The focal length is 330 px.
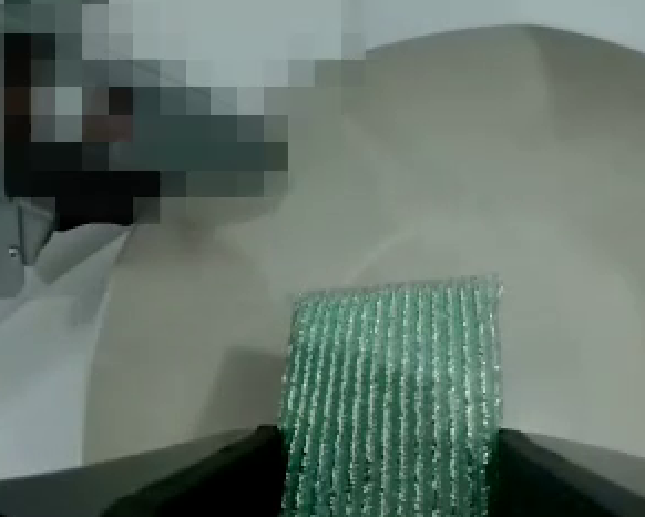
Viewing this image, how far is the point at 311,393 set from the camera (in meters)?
0.105

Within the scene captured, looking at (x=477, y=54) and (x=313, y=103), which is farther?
(x=313, y=103)

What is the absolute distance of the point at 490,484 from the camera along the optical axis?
7.2 cm

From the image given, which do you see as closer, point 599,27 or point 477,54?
point 477,54

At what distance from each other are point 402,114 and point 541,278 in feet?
0.365

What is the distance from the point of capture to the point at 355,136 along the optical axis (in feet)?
0.564

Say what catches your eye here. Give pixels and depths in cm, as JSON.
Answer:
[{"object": "scrubber", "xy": [393, 442], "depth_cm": 8.8}]

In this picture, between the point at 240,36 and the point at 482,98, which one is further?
the point at 240,36

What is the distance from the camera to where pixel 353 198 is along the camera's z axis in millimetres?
180

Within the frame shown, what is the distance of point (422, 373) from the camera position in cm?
9.5

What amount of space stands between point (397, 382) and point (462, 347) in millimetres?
23

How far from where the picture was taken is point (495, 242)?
158 millimetres

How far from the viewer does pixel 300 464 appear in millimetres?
94

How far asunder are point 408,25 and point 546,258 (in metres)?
0.267

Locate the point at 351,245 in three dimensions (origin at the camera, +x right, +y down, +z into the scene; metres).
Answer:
(0.016, -0.007, 0.182)

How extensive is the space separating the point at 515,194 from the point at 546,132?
3.7cm

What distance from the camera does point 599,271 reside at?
0.427 feet

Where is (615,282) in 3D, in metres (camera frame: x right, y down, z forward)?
(0.141, 0.012, 0.125)
